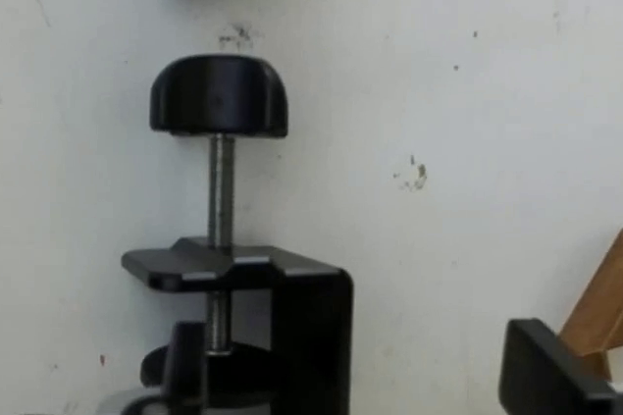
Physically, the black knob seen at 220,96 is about 1.4 in in length.
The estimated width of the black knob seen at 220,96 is 0.8 in.
